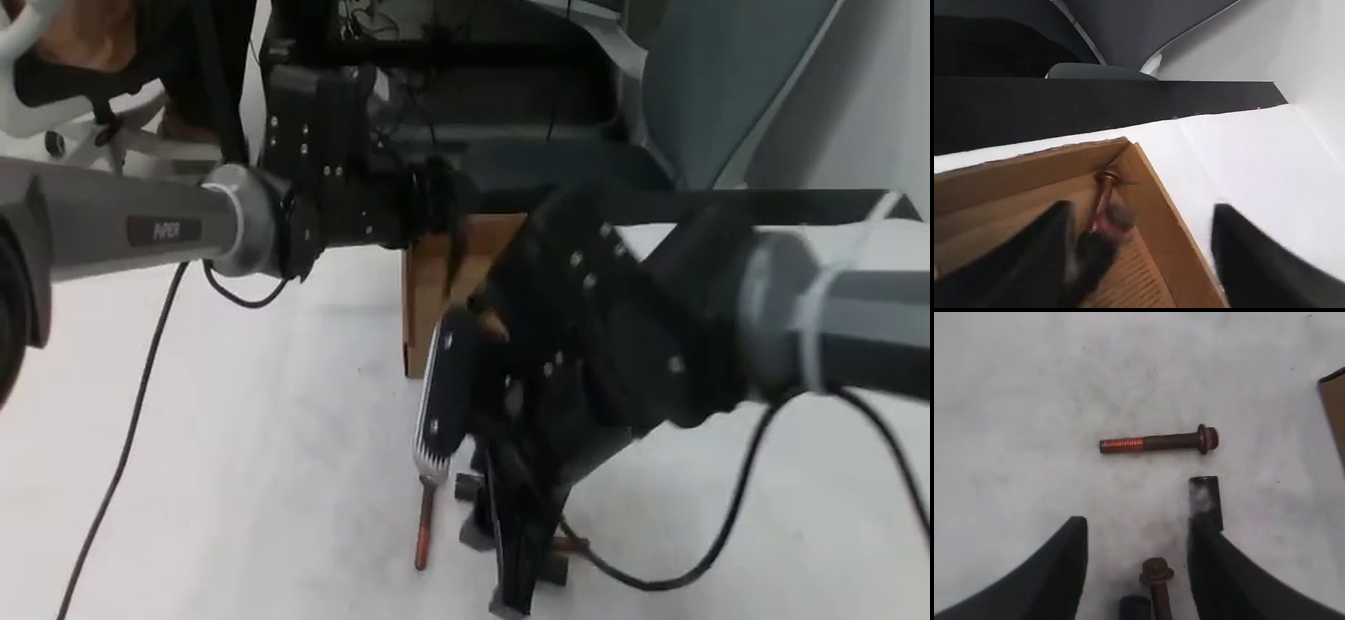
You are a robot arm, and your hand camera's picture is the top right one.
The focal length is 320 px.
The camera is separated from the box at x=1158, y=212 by 24.6 centimeters.
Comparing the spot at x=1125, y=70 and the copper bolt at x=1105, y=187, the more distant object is the spot at x=1125, y=70.
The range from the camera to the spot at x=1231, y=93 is 52.5 centimeters.
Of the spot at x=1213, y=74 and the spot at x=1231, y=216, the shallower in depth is the spot at x=1231, y=216.
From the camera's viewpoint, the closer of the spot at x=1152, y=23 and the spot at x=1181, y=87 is the spot at x=1181, y=87.
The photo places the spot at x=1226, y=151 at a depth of 41.5 centimeters.
